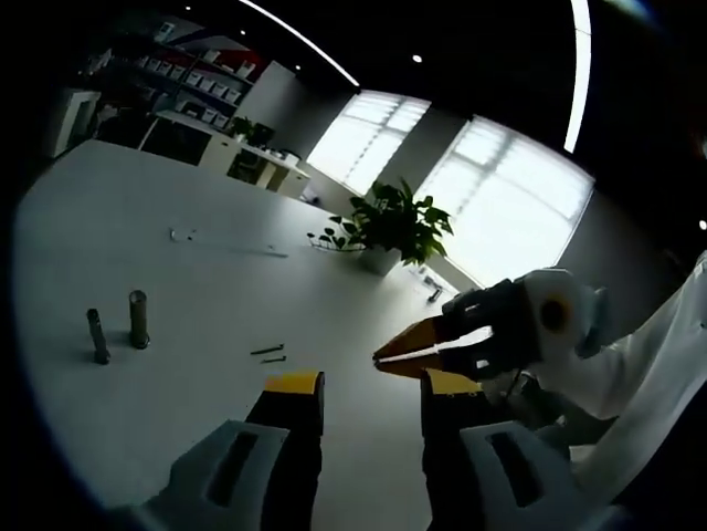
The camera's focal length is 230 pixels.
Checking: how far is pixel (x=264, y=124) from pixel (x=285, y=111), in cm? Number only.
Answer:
57.7
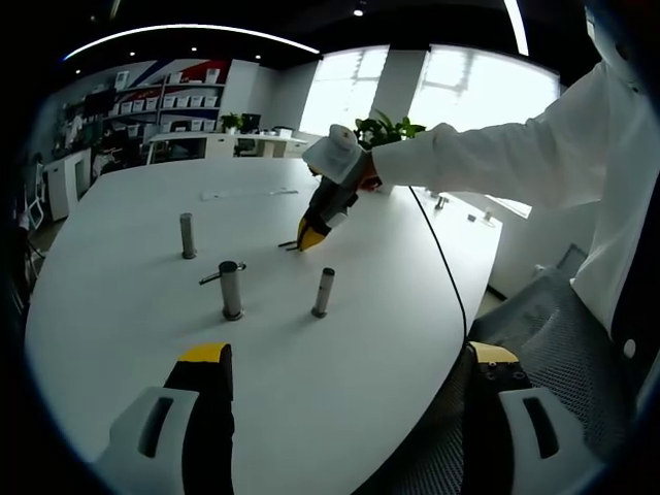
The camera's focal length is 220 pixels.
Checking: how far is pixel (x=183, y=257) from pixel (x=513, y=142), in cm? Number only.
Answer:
48.8
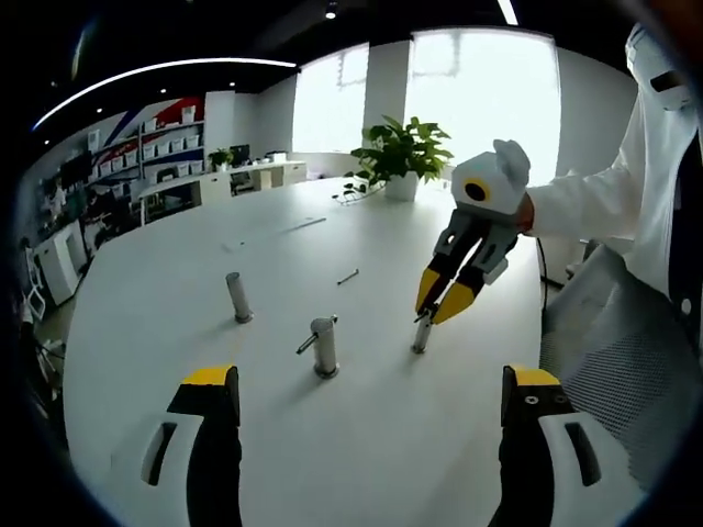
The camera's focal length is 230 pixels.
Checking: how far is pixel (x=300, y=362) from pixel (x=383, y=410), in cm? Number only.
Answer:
10.0
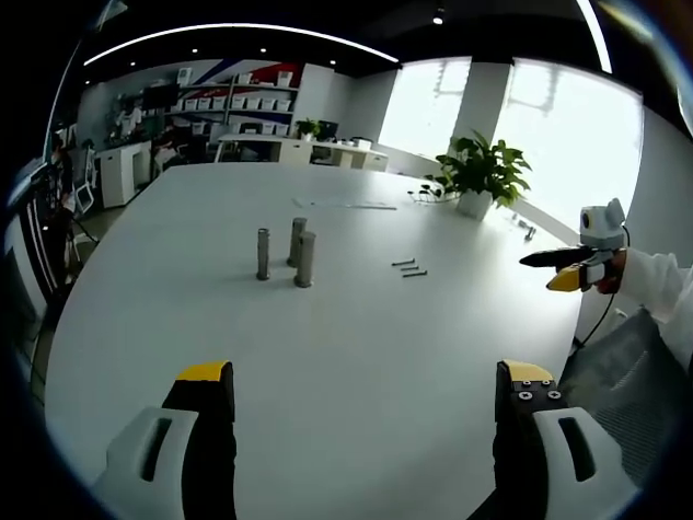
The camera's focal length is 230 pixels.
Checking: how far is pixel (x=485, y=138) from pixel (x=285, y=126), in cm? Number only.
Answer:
394.9
